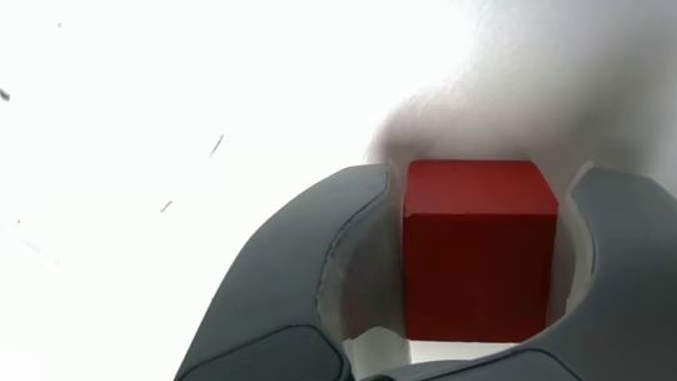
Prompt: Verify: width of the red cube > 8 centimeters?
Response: nope

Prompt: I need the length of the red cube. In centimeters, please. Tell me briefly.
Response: It comes to about 5.2 centimeters.

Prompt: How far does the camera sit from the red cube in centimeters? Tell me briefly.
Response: It's 11.6 centimeters away.

